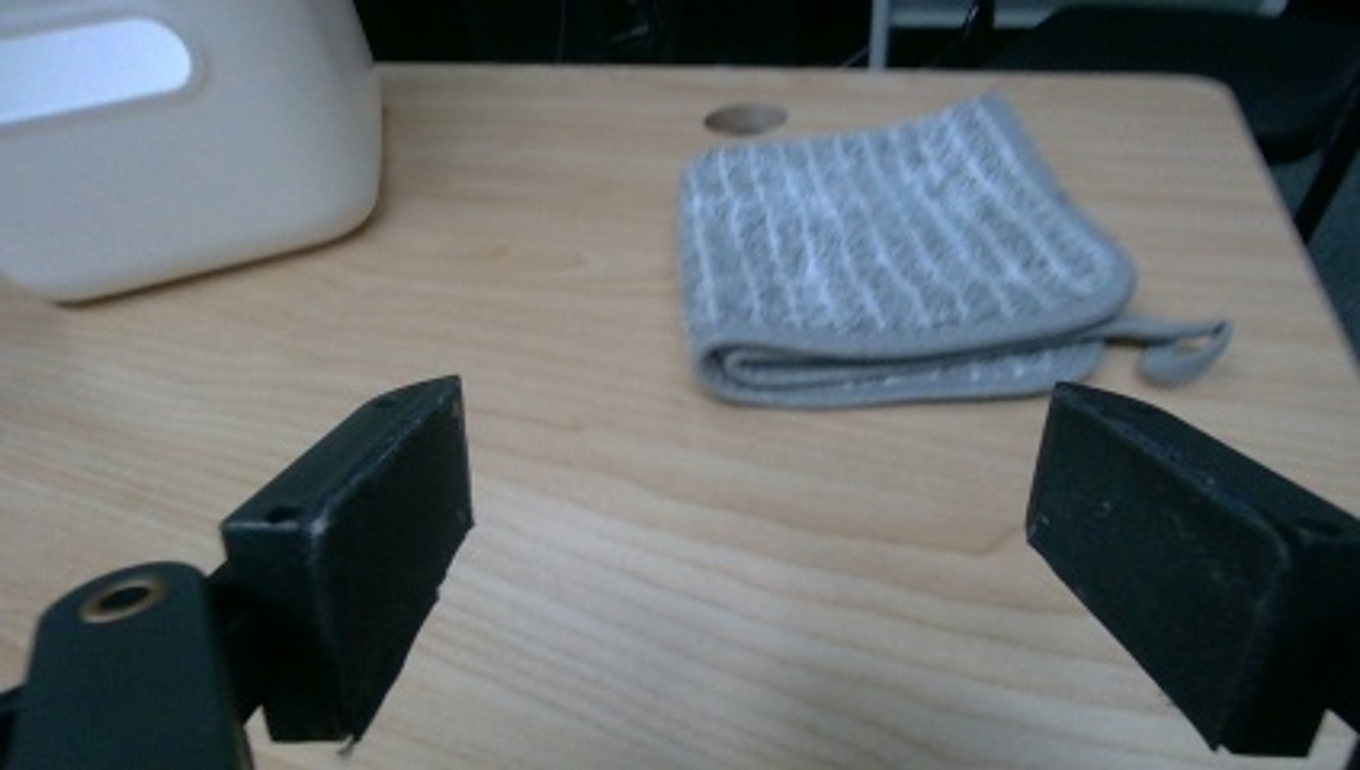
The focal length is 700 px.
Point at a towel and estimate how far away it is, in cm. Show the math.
Position in the image: (896, 255)
Edges: (684, 308), (1100, 228)
Size in pixels = √((1100 - 684)² + (308 - 228)²) = 424 px
True size ≈ 15.0 cm
Depth = focal length × true size / size in pixels = 700 × 15.0 / 424 = 24.8 cm
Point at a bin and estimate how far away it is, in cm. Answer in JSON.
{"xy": [178, 136], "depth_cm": 28.7}
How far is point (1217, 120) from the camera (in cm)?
34.4
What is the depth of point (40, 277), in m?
0.31
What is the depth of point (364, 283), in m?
0.32
